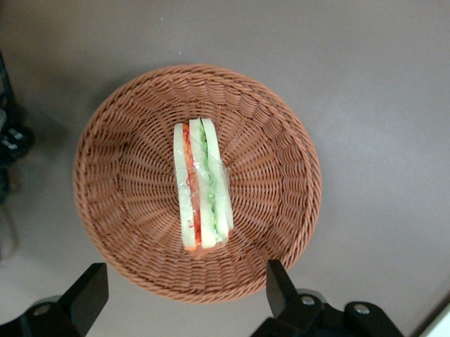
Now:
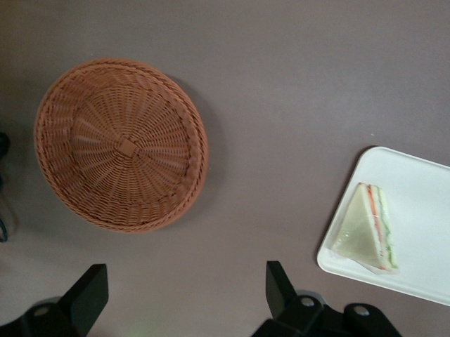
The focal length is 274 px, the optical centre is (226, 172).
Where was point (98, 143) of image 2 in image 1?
[157, 171]
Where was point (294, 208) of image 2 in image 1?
[386, 301]
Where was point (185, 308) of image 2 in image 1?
out of view
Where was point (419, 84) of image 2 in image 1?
out of view
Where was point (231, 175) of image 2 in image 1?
[320, 246]
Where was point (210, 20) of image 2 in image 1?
[355, 46]
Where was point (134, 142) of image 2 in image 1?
hidden
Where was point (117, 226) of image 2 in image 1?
[159, 288]
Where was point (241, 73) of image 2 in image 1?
[374, 123]
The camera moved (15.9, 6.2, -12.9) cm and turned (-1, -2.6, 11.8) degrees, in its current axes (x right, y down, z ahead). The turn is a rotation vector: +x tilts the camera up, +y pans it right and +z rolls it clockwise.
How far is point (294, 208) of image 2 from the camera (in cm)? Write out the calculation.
Match in image 1: (386, 301)
Lens distortion: small
Corrected for the turn = (386, 301) rotated by (1, 2.6, -11.8) degrees = (425, 262)
Disparity in x = 425 − 294 = 131 px
Pixels from centre = 425 − 226 = 199 px
Depth = (focal length × move right − pixels from centre × move ahead) ÷ disparity = (274 × 15.9 − 199 × (-12.9)) ÷ 131 = (4356.6 − (-2567.1)) ÷ 131 = 6923.7 ÷ 131 = 52.9 cm
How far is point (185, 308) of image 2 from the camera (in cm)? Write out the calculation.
Match in image 1: out of view, so can't triangulate
Depth ≈ 59.4 cm
